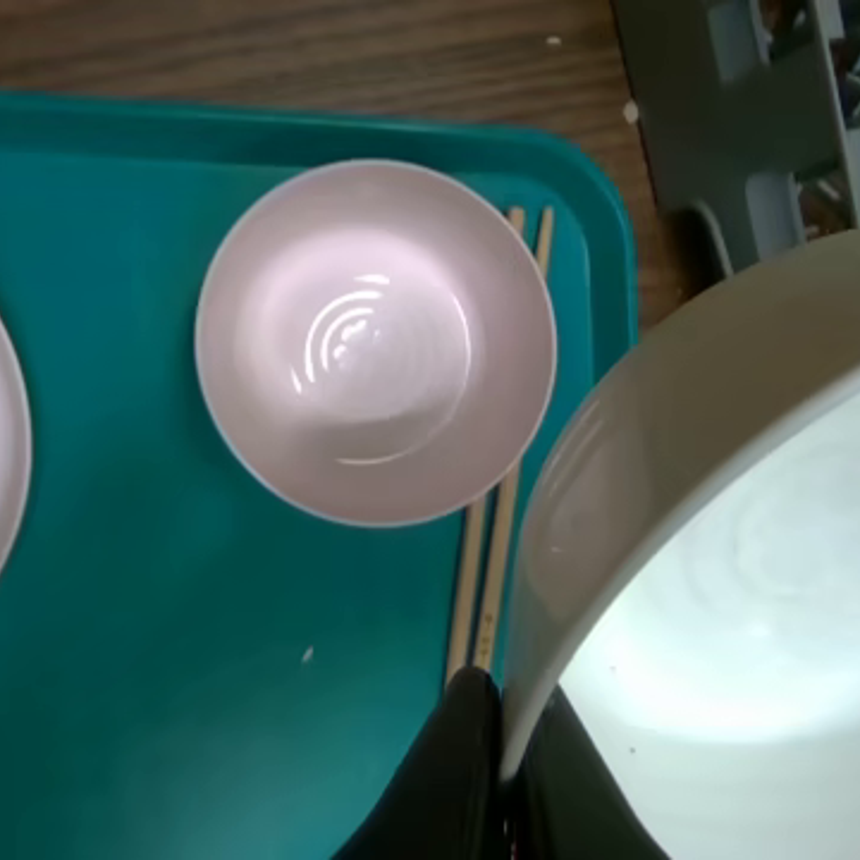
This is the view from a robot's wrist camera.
* **the smaller white bowl near (373,311) grasp width:** 119 mm.
* **viewer distance to the smaller white bowl near (373,311):** 295 mm.
